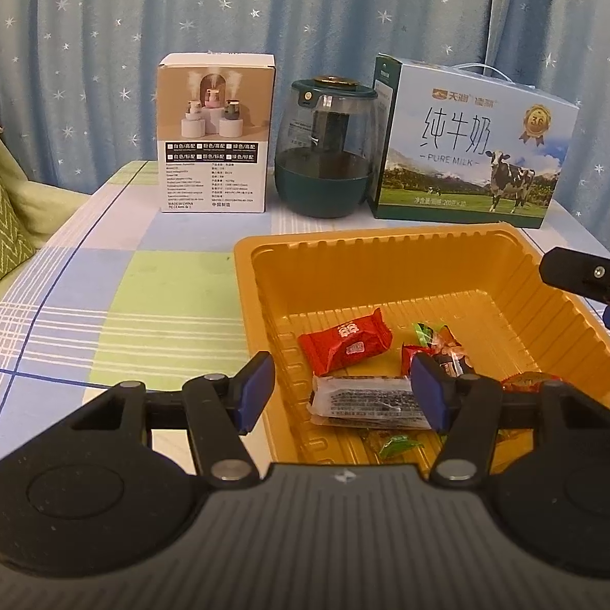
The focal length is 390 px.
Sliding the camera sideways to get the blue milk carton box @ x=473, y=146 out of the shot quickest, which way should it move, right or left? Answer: Left.
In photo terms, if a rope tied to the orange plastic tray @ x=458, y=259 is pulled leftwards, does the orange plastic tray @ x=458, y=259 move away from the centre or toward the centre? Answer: Toward the centre.
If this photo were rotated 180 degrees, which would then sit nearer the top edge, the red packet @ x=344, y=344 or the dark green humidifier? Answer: The red packet.
